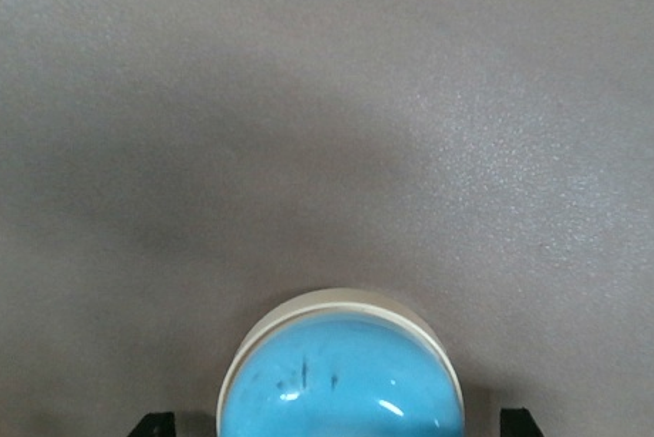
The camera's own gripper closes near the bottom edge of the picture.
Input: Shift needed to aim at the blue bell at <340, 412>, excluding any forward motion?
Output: right 0.1 inches and up 1.0 inches
